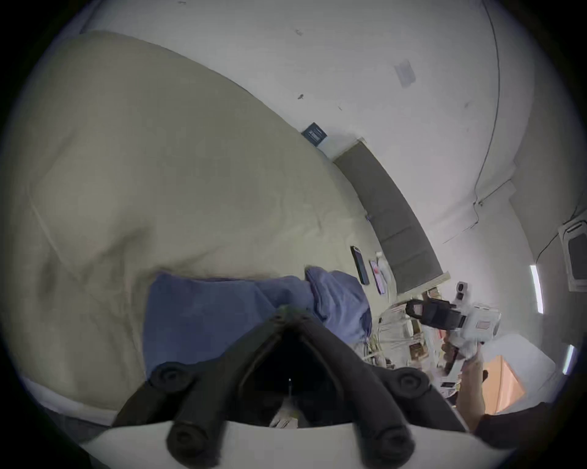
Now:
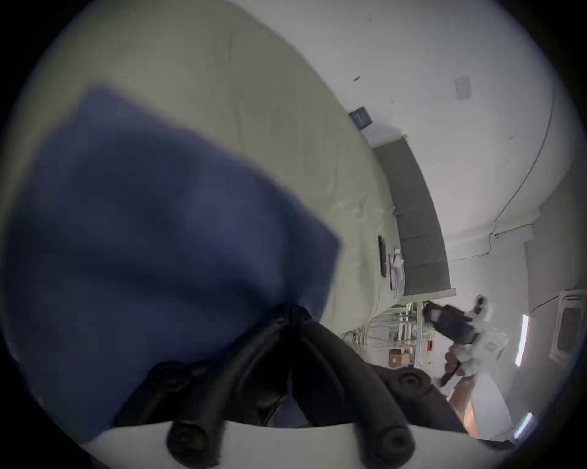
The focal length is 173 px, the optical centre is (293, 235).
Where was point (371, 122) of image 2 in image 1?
[325, 135]
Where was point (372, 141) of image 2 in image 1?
[331, 154]
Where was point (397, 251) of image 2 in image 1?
[379, 254]
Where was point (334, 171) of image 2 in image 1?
[281, 200]
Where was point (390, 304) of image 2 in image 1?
[385, 307]
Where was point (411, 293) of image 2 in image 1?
[406, 289]
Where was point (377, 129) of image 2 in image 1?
[334, 141]
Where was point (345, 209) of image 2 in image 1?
[298, 235]
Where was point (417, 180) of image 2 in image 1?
[382, 178]
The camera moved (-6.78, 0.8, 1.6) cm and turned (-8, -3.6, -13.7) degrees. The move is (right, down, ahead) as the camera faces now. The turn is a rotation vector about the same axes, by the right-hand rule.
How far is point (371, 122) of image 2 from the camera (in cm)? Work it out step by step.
Same point in image 1: (325, 135)
Lens distortion: too large to triangulate
Depth ≈ 104.6 cm
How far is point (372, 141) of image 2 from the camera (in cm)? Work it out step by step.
Same point in image 1: (331, 154)
Lens distortion: too large to triangulate
Depth ≈ 121.6 cm
